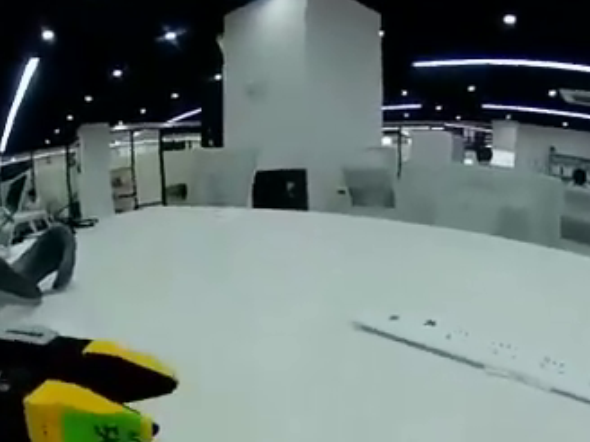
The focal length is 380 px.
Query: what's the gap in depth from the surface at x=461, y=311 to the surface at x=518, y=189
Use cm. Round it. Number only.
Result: 51
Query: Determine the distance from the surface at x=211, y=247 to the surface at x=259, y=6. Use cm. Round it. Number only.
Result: 300
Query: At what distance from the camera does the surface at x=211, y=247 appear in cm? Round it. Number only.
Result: 67
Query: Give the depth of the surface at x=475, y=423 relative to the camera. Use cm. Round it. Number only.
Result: 17
